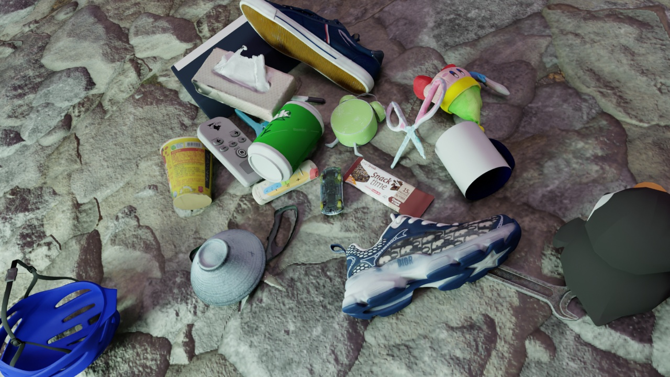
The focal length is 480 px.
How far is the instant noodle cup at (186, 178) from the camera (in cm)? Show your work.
Opposite edges: (182, 136), (200, 208)
Physical span parallel to the image plane: about 13.7 cm
Span in the image = sqrt((200 - 182)^2 + (208 - 136)^2) = 74 px
Depth = focal length * physical span / span in the image = 480 * 13.7 / 74 = 88.9 cm
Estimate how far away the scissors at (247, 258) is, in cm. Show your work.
Opposite edges: (190, 274), (294, 232)
Physical span parallel to the image plane: about 19.2 cm
Span in the image = sqrt((294 - 190)^2 + (274 - 232)^2) = 112 px
Depth = focal length * physical span / span in the image = 480 * 19.2 / 112 = 82.3 cm
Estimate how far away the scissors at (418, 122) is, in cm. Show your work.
Opposite edges: (443, 78), (391, 168)
Physical span parallel to the image plane: about 17.4 cm
Span in the image = sqrt((443 - 391)^2 + (168 - 78)^2) = 104 px
Depth = focal length * physical span / span in the image = 480 * 17.4 / 104 = 80.3 cm
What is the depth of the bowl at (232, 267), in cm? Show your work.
Opposite edges: (228, 229), (228, 305)
Physical span parallel to the image plane: about 12.3 cm
Span in the image = 305 - 229 = 76 px
Depth = focal length * physical span / span in the image = 480 * 12.3 / 76 = 77.7 cm
